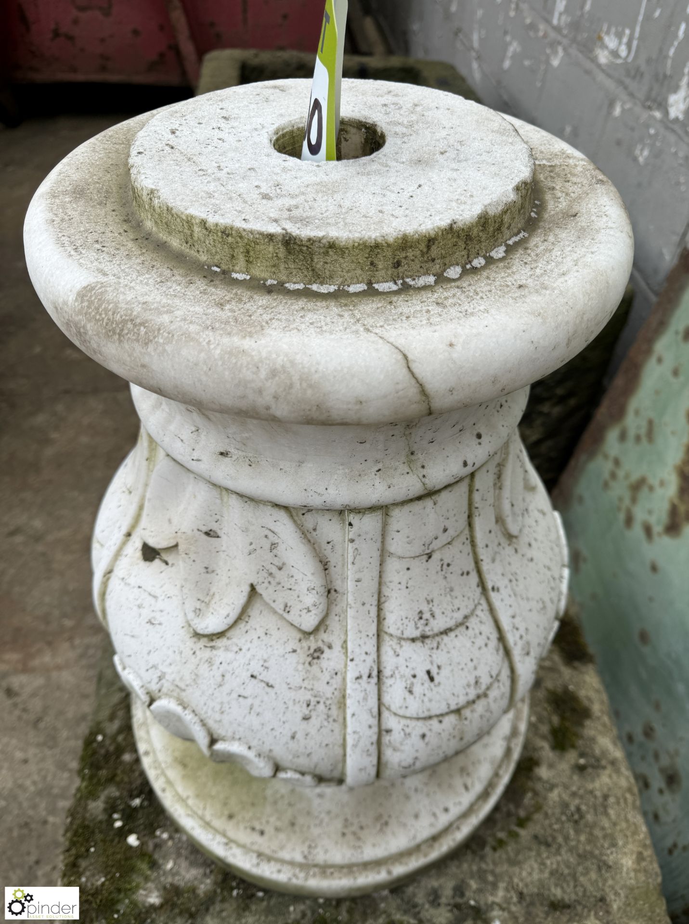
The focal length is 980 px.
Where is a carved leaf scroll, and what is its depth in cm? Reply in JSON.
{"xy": [231, 551], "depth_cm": 62.4}
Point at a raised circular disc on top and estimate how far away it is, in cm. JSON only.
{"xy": [332, 202], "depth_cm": 54.3}
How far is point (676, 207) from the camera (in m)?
0.86
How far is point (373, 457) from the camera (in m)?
0.56
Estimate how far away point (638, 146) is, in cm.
90.7
